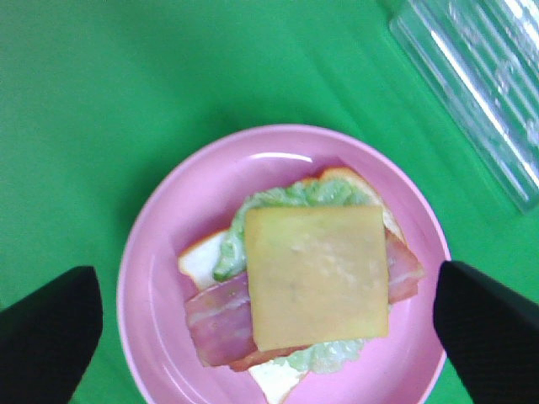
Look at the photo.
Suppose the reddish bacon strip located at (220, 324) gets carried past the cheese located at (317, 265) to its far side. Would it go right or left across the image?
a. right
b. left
a
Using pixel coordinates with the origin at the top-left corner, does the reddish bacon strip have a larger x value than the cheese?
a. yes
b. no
b
